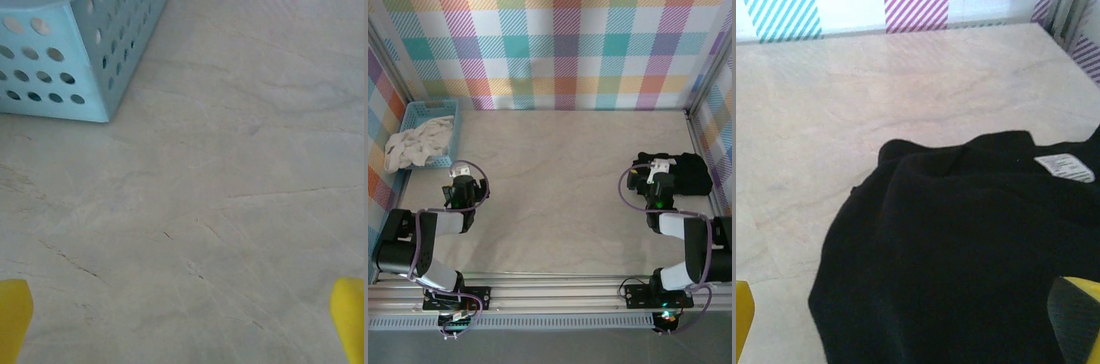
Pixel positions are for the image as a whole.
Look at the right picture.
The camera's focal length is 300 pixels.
can u tell if the small white label at <1065, 167> is left or right of gripper Answer: right
